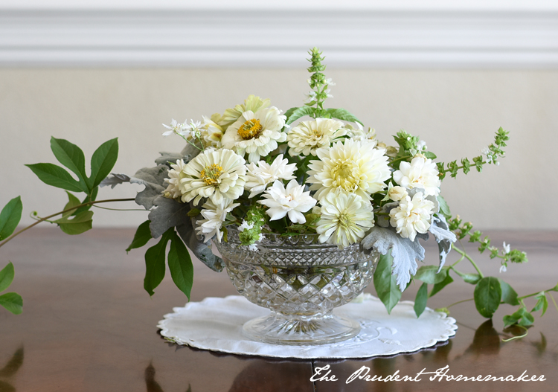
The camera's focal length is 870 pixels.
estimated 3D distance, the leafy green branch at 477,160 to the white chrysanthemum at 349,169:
7.1 in
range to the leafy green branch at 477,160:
42.2 in
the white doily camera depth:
43.6 in
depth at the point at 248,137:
41.8 in
